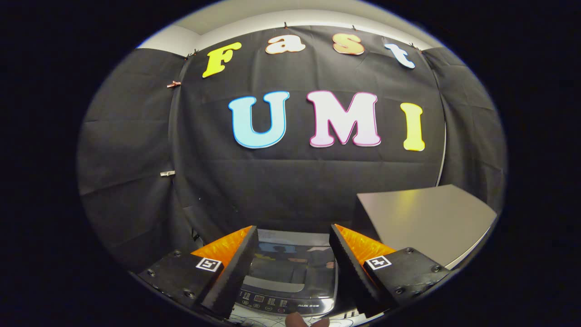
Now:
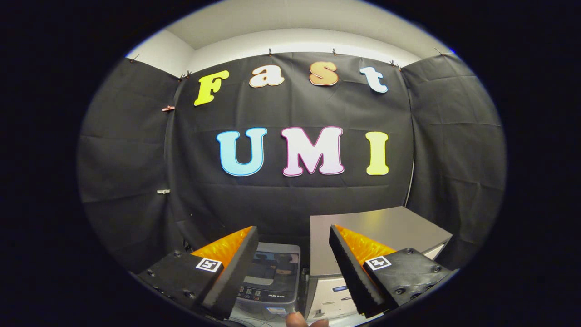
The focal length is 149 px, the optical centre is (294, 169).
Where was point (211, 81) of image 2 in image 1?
[221, 53]
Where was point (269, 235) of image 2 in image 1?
[291, 221]
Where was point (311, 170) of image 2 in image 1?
[344, 140]
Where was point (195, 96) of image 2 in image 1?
[203, 68]
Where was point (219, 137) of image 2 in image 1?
[231, 105]
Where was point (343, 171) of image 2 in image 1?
[379, 143]
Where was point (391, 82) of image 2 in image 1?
[415, 60]
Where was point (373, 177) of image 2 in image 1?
[409, 153]
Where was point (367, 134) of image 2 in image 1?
[402, 105]
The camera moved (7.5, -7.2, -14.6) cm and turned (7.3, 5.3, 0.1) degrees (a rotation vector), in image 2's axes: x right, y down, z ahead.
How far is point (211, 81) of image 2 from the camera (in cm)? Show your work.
Match in image 1: (221, 53)
Lens distortion: too large to triangulate
Depth by eye ≈ 82.7 cm
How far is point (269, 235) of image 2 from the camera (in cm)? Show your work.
Match in image 1: (291, 221)
Lens distortion: too large to triangulate
Depth by eye ≈ 87.1 cm
